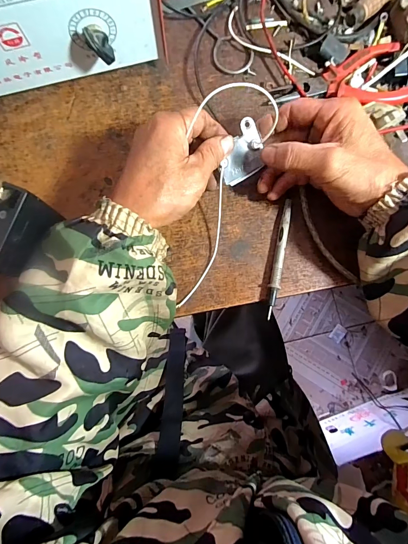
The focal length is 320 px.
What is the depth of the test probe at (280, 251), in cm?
31.9
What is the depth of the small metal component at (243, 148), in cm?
29.9
